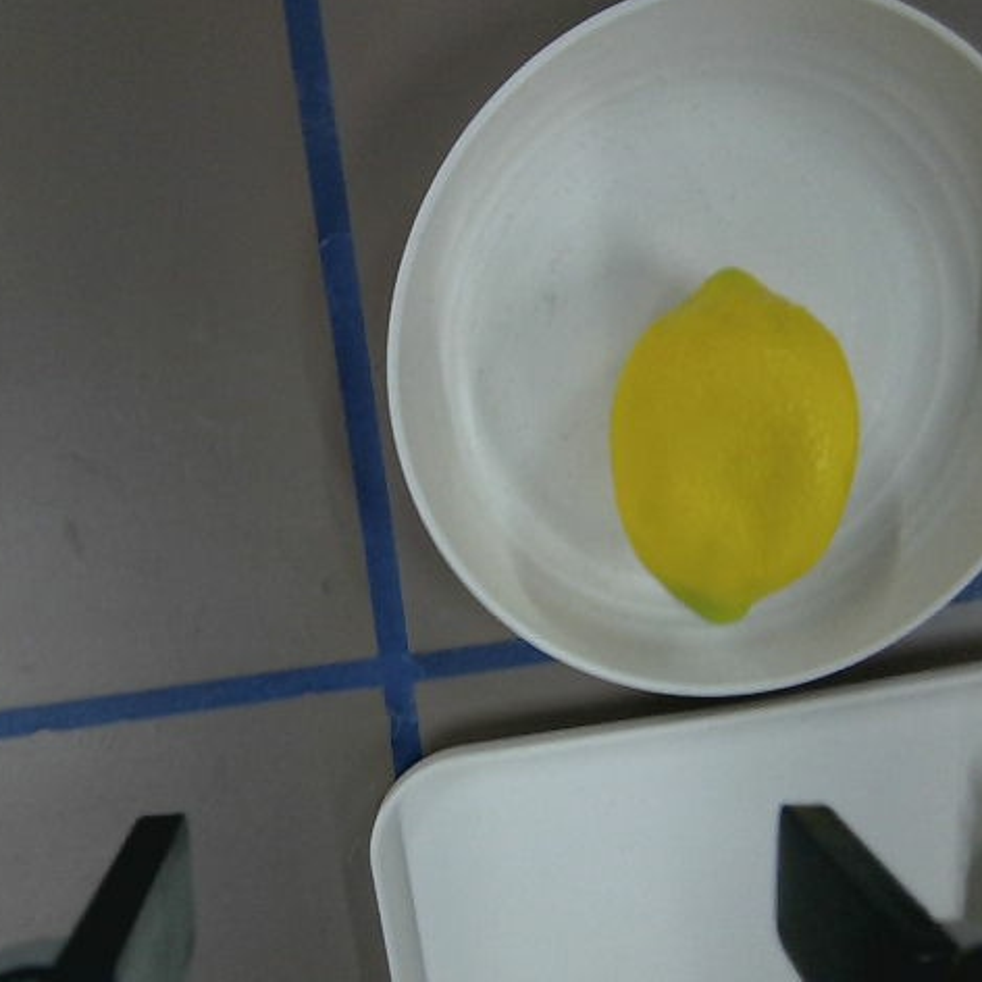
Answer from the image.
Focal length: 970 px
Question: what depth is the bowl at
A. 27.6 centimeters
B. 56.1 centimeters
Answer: A.

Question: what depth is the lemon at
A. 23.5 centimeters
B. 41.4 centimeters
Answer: A.

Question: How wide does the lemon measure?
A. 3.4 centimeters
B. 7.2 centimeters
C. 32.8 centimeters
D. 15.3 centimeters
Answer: B.

